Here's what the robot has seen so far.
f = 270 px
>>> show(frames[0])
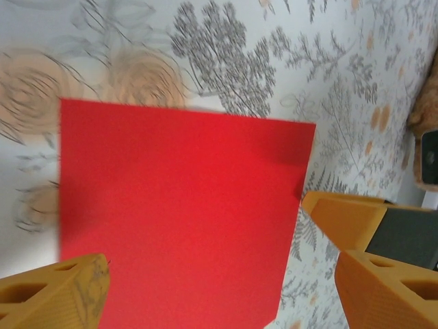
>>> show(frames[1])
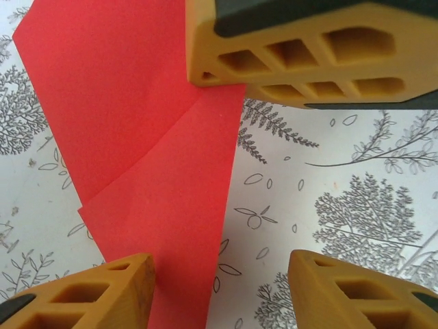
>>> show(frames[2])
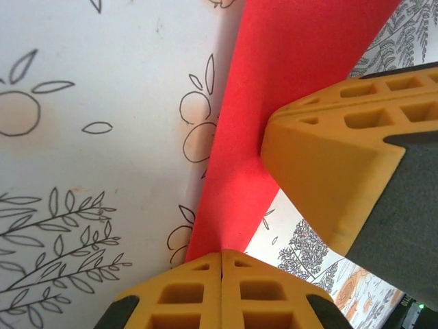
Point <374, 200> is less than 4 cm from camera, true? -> No
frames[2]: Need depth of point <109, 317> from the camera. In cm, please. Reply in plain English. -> Roughly 5.6 cm from the viewpoint.
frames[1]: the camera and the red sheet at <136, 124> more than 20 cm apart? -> No
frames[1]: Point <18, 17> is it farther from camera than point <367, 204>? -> Yes
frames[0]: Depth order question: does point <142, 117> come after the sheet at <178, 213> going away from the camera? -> No
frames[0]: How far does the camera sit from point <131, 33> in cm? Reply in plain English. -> That's 10.4 cm.
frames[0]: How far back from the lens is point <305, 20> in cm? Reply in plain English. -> 18.1 cm, roughly.
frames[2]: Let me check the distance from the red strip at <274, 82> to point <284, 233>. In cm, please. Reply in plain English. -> ~6.7 cm
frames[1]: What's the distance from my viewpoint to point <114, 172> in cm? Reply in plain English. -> Close to 11.6 cm.
